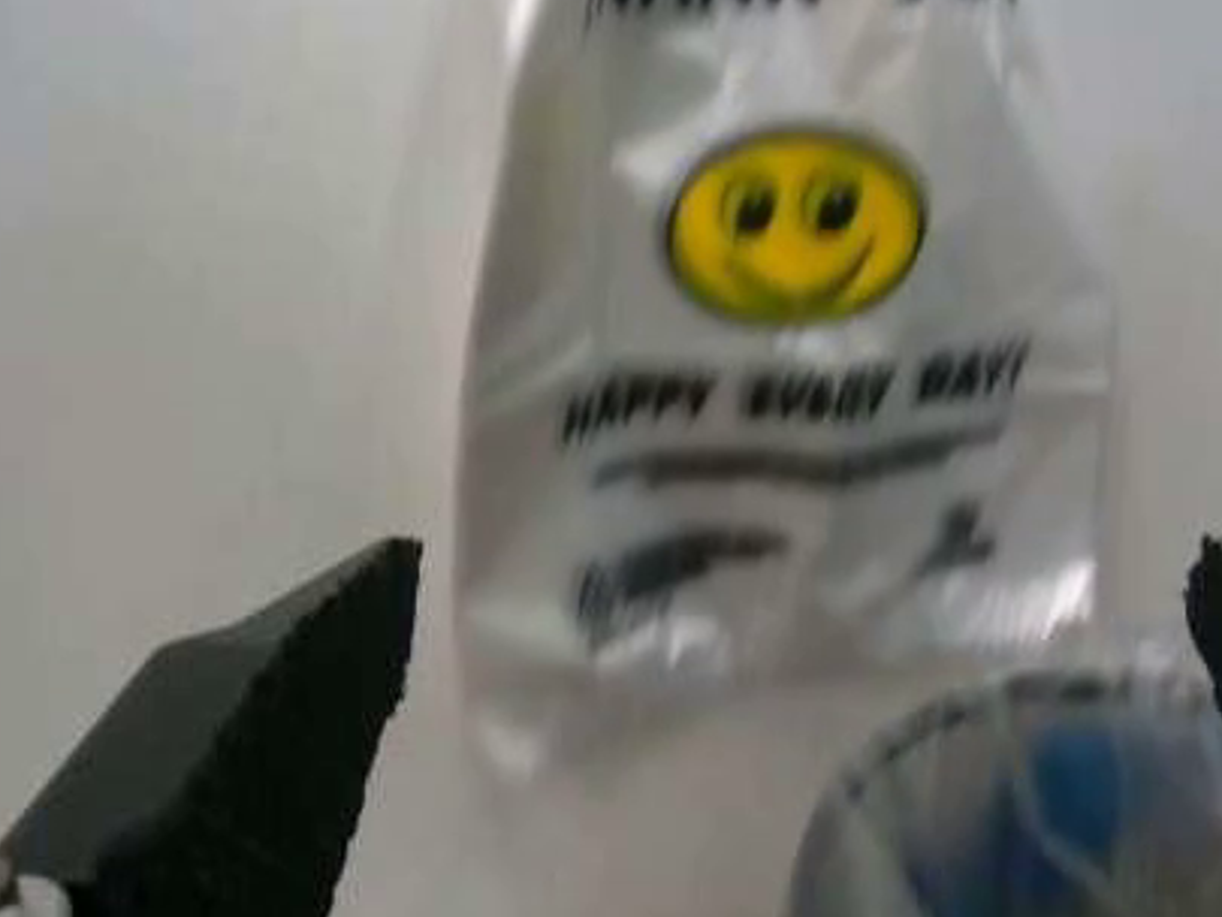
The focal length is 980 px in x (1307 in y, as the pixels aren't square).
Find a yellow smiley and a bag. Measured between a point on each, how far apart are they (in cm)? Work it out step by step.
Yellow smiley: pixel (795, 221), depth ≈ 41.8 cm
Bag: pixel (789, 387), depth ≈ 43.3 cm
Offset in the image plane ≈ 5.1 cm
Depth offset = 43.3 - 41.8 = 1.5 cm
Total distance = √(offset in the image plane² + depth offset²) = √(5.1² + 1.5²) = 5.3 cm
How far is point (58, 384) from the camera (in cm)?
34.5
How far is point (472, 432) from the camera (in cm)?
37.5
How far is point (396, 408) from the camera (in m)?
0.396
